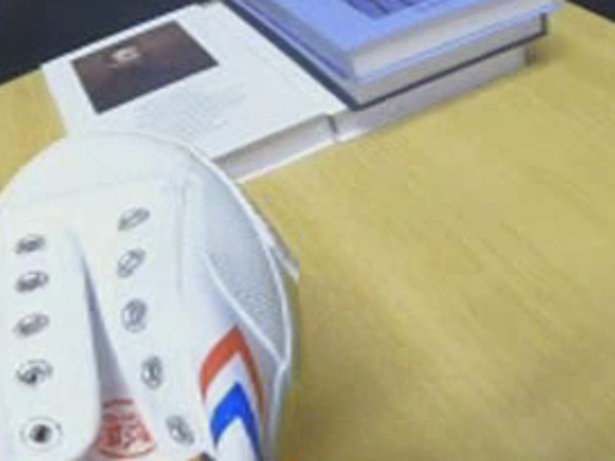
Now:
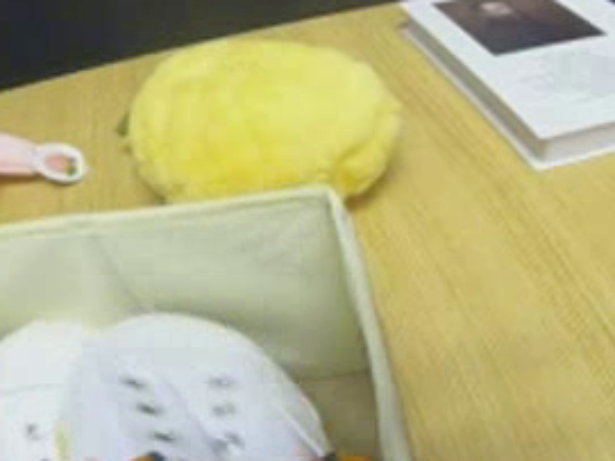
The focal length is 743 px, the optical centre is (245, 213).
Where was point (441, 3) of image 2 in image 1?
[80, 57]
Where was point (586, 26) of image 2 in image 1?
[203, 58]
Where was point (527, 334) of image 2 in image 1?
hidden
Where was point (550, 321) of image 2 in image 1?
hidden
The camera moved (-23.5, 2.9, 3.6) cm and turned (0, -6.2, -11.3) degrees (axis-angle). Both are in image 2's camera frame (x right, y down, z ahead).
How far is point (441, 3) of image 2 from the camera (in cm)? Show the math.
In image 1: (80, 57)
Lens distortion: too large to triangulate
Estimated depth ≈ 64.1 cm
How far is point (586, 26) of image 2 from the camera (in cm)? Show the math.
In image 1: (203, 58)
Lens distortion: too large to triangulate
Estimated depth ≈ 56.4 cm
